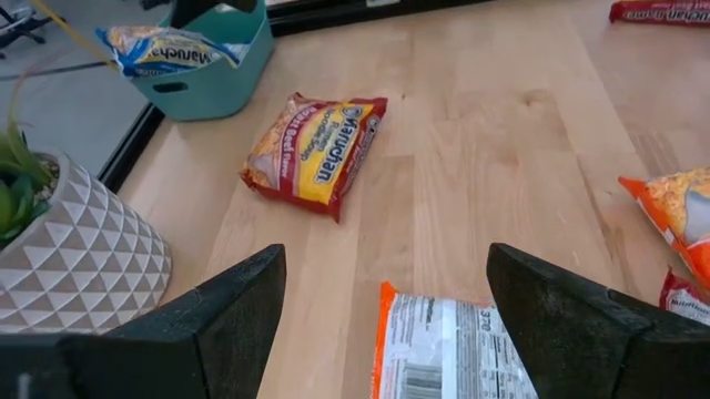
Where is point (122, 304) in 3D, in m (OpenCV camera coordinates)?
(-0.183, 0.079, 0.277)

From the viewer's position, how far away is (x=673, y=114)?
31.3cm

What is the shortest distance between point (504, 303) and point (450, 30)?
45.8 centimetres

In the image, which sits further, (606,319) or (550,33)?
(550,33)

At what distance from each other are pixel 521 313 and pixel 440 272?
0.19 metres

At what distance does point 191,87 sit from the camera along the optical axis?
0.41m

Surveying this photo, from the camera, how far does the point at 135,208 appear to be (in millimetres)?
394

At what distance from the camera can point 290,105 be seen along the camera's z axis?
371mm

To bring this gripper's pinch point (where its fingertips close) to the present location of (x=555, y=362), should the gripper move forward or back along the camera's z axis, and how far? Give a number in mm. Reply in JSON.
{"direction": "back", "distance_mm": 32}

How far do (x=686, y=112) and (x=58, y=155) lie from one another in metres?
0.51

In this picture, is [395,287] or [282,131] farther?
[282,131]

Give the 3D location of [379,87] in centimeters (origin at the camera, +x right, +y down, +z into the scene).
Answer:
(2.7, -13.9, 43.0)

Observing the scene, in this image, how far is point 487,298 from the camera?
254 millimetres

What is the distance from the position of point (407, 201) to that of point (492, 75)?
191 mm

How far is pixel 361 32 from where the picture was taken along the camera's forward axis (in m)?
0.52

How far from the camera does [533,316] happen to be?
85 millimetres

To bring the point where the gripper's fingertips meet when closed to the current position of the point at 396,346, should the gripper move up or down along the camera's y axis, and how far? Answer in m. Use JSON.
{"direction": "down", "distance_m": 0.068}

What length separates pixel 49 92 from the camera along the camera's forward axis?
2.62 meters

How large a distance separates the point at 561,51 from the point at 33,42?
4.58 m

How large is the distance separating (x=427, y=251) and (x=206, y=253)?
0.20 m

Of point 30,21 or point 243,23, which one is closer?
point 243,23

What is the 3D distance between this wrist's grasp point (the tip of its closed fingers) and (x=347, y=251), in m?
0.20

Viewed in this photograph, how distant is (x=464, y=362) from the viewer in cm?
20.3

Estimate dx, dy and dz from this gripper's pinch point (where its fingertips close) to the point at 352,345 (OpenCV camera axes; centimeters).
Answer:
(-1.4, 8.2, 14.6)

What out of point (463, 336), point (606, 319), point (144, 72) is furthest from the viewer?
point (144, 72)

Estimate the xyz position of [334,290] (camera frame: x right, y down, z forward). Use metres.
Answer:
(-0.018, 0.069, 0.283)

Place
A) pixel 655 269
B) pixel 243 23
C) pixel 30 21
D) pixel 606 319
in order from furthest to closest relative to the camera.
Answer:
pixel 30 21 > pixel 243 23 > pixel 655 269 > pixel 606 319
